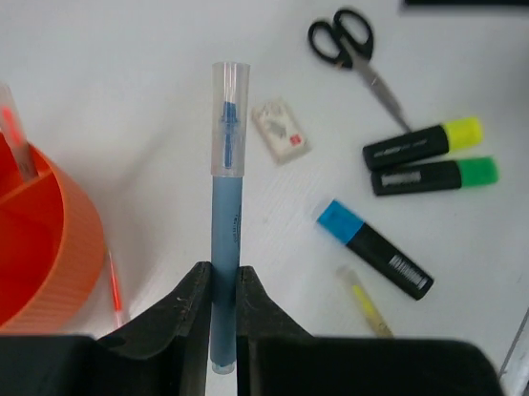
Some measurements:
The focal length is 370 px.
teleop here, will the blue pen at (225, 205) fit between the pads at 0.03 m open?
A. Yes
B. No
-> A
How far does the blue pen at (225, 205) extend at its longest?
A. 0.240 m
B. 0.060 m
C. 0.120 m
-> C
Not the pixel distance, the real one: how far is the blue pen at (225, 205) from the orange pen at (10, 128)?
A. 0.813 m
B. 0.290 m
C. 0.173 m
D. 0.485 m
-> C
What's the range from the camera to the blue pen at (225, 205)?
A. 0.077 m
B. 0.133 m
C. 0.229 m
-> B
